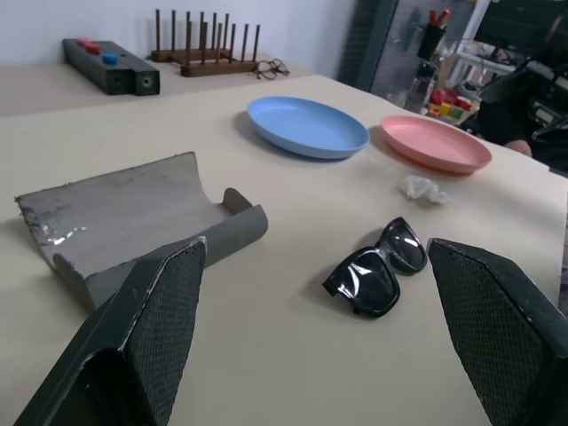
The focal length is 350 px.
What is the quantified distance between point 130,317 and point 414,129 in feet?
2.266

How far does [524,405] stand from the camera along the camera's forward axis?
0.063 m

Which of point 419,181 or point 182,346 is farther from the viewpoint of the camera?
point 419,181

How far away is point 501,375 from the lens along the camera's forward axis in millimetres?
69

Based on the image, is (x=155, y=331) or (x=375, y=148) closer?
(x=155, y=331)

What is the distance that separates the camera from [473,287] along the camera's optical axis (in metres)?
0.079

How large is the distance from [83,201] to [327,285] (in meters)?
0.206

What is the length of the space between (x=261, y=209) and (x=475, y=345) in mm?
243

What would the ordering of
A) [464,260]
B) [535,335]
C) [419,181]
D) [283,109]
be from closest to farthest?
[535,335] < [464,260] < [419,181] < [283,109]

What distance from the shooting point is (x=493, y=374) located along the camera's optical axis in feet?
0.234

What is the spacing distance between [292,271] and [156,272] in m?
0.225

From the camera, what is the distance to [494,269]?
0.073 m

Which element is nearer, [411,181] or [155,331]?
[155,331]

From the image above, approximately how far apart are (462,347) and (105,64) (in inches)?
24.60

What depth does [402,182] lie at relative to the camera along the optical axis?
0.464m

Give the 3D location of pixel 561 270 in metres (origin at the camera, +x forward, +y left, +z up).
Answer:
(0.371, -0.299, -0.056)

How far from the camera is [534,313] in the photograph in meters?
0.062

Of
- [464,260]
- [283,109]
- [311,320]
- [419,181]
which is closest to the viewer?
[464,260]

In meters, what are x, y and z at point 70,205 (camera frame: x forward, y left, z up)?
(0.274, 0.168, 0.010)

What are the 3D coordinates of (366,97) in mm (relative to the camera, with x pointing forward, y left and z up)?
(819, -196, 284)

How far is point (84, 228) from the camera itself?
0.281 metres

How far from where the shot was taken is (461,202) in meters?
0.454
